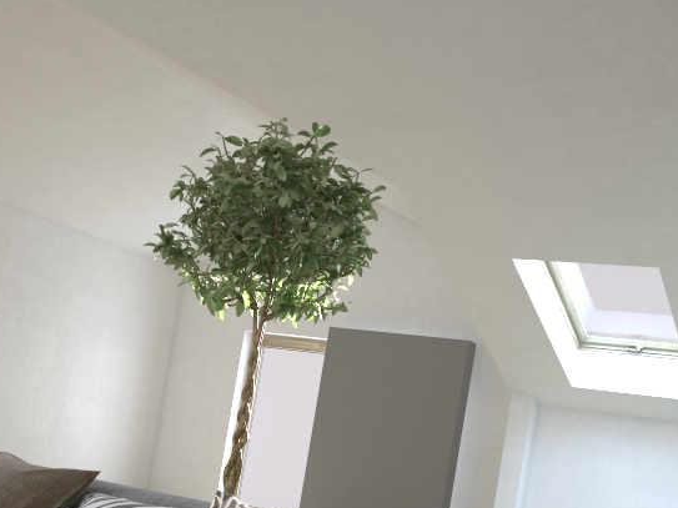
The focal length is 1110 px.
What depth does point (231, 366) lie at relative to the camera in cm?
1252

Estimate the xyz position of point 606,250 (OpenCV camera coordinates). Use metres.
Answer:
(1.78, -0.02, 7.41)

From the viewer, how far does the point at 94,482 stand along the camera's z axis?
359cm

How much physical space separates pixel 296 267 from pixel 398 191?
4372mm

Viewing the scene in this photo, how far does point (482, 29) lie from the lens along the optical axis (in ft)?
20.1

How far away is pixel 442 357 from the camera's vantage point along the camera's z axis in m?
10.9

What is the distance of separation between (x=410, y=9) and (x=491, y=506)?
586cm

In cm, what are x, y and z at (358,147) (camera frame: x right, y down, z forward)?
(13, -68, 744)

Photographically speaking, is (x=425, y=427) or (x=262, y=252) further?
(x=425, y=427)

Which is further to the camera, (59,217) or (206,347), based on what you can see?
(206,347)

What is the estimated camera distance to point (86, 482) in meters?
3.45

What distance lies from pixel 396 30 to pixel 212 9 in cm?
115

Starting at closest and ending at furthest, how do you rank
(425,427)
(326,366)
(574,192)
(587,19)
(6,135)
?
(587,19), (574,192), (6,135), (425,427), (326,366)

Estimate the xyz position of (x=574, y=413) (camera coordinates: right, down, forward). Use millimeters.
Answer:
(2065, 1386, 9548)

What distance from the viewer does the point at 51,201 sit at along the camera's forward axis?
10961 millimetres

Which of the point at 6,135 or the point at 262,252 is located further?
the point at 6,135

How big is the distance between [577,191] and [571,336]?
94.3 inches

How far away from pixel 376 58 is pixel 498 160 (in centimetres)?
102

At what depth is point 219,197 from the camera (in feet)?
12.6

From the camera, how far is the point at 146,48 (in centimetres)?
748

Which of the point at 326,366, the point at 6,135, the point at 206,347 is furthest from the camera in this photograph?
the point at 206,347

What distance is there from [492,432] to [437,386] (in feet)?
2.33

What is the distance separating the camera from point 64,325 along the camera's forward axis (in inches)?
454
